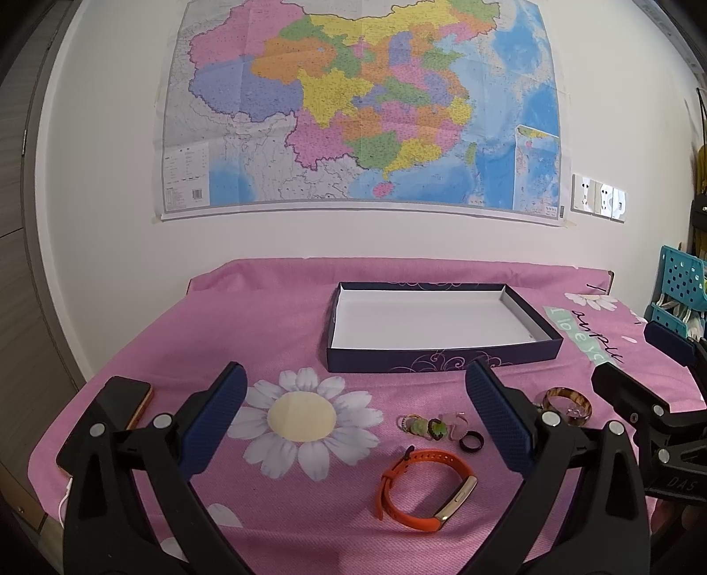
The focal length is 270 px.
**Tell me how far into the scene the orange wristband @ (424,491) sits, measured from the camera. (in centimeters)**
15.0 cm.

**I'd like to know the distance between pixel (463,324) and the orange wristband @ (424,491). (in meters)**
0.262 m.

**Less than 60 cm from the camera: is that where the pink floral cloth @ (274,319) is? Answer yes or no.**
Yes.

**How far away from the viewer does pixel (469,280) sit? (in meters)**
0.515 m.

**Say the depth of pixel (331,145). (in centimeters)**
45.7 cm.

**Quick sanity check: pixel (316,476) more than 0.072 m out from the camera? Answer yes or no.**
Yes.

